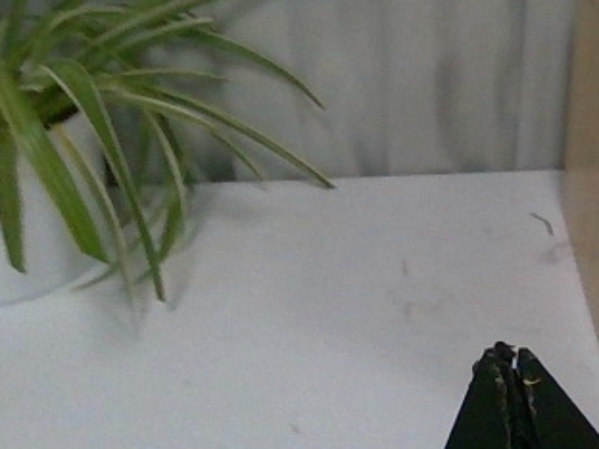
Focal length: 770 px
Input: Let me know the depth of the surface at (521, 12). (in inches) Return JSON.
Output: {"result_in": 23.0}
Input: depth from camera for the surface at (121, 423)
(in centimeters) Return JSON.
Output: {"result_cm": 48.8}
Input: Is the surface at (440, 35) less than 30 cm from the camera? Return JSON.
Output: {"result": false}
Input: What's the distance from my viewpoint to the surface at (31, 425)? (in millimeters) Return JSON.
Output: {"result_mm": 497}
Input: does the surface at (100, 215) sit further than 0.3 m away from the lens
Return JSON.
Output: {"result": true}
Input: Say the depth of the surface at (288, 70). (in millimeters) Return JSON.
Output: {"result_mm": 633}
